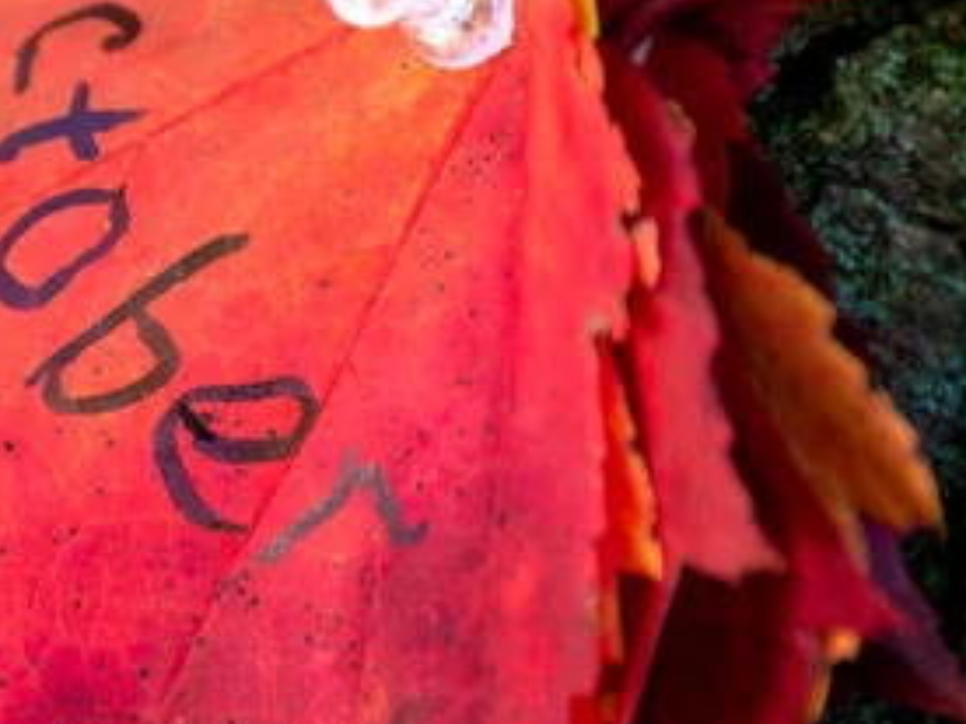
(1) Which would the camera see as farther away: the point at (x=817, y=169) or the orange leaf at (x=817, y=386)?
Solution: I'd go with the point at (x=817, y=169).
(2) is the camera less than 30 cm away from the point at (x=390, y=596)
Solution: yes
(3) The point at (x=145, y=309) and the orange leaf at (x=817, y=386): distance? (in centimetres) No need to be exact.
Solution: ~5 cm
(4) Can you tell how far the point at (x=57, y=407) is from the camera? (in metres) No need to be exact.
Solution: I'd say 0.15 m.
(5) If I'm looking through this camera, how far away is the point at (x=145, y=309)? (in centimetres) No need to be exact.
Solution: That's 15 cm.
